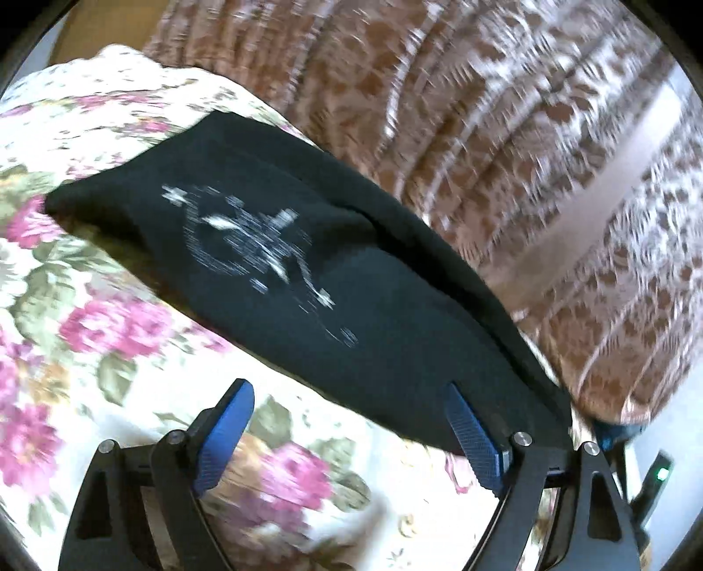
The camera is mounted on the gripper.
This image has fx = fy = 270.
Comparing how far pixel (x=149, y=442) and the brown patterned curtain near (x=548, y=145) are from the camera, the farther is the brown patterned curtain near (x=548, y=145).
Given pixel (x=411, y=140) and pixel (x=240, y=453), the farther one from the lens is pixel (x=411, y=140).
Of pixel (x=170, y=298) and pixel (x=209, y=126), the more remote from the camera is pixel (x=209, y=126).
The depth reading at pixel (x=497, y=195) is 42 cm.
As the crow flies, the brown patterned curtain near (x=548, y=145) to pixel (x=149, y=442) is 62 cm.
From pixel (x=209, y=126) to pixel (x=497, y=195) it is 48 cm.
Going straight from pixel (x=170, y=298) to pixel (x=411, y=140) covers 46 cm.
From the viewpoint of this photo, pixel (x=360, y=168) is 48 cm away.
